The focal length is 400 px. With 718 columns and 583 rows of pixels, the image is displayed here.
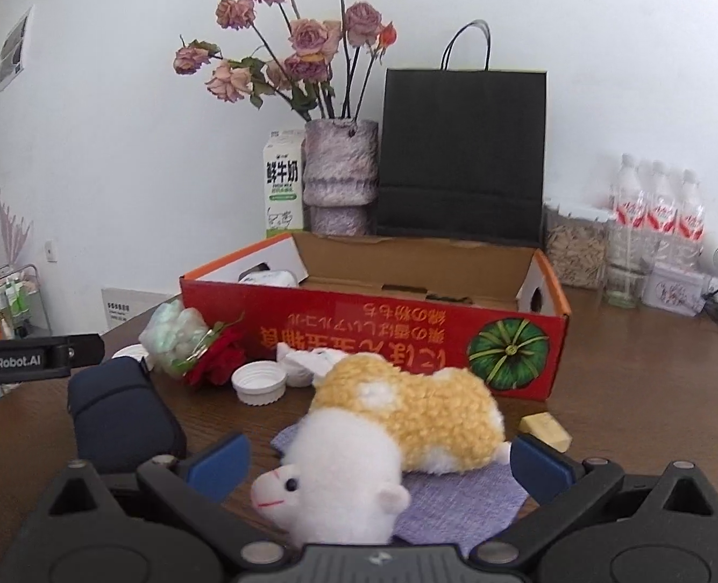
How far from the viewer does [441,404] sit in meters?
0.187

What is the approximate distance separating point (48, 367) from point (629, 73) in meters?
0.817

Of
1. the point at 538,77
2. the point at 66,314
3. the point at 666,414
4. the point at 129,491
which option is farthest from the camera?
the point at 66,314

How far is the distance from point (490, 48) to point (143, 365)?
0.692 metres

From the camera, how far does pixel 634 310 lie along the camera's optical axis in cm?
46.3

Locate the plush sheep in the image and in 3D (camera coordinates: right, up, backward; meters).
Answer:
[381,436], at (0.010, -0.064, -0.170)

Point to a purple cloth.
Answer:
(466,506)

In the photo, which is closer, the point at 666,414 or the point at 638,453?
the point at 638,453

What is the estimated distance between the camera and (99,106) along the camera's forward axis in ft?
3.065

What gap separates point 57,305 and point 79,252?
36.4cm

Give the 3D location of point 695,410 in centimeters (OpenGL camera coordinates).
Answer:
(28.3, -9.0, -23.7)

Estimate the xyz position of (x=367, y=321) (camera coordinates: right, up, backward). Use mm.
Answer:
(6, -22, -291)

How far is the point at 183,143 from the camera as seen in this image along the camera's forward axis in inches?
33.95

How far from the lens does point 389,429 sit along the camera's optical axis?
0.577ft

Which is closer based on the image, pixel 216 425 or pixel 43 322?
pixel 216 425

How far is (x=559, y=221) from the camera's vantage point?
1.743 feet

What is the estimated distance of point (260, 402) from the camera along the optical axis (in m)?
0.273

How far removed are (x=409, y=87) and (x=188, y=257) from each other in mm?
678

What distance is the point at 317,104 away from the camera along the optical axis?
2.010 feet
